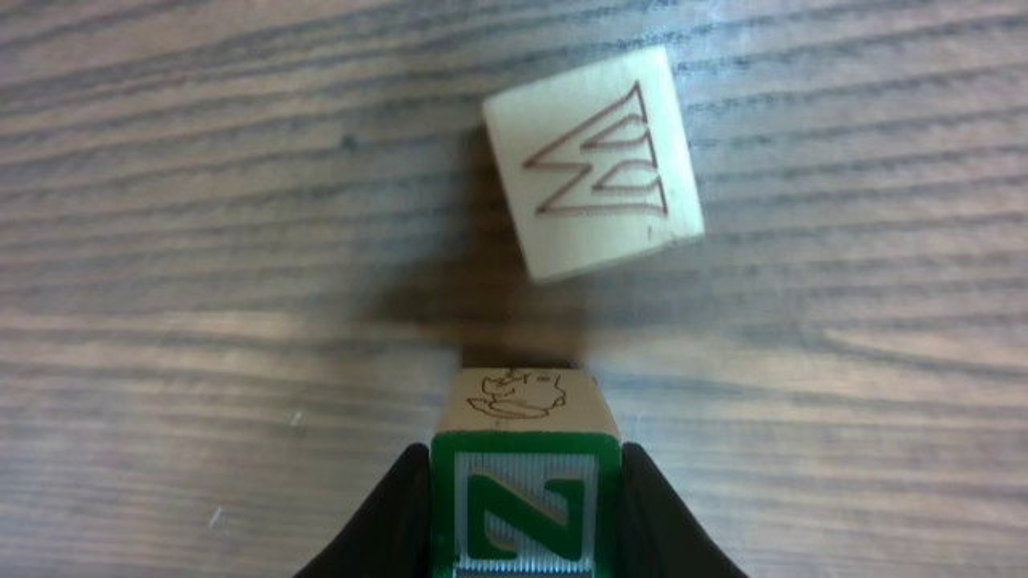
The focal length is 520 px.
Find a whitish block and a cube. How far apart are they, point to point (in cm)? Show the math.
Whitish block: pixel (587, 134), depth ≈ 8.1 cm
Cube: pixel (526, 443), depth ≈ 8.3 cm
Gap in the image plane ≈ 4.9 cm
Depth gap = 8.3 - 8.1 = 0.2 cm
Straight-line distance = √(gap in the image plane² + depth gap²) = √(4.9² + 0.2²) = 4.9 cm
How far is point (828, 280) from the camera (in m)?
0.114
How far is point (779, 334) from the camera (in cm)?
11.8
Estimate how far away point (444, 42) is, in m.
0.106
